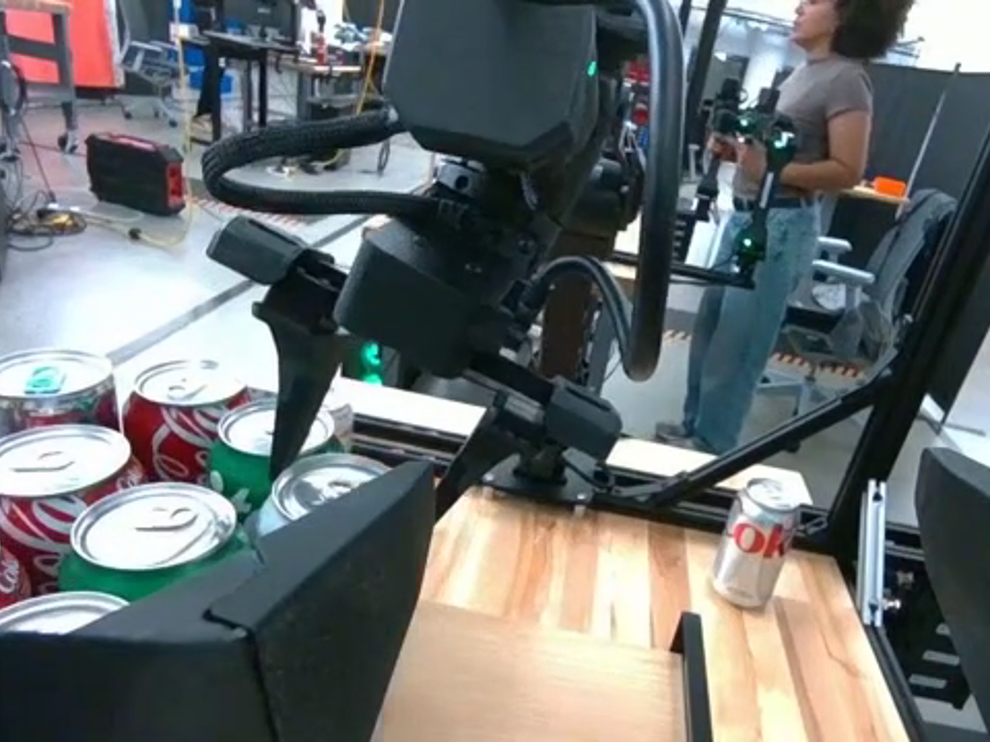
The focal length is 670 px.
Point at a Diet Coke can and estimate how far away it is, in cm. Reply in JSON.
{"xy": [753, 545], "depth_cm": 64.3}
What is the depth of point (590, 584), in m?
0.668
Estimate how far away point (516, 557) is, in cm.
68.2
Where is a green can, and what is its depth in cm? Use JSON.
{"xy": [157, 532], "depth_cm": 25.6}
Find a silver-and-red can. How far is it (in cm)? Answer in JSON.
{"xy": [42, 388], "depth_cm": 31.0}
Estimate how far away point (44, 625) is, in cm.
21.0
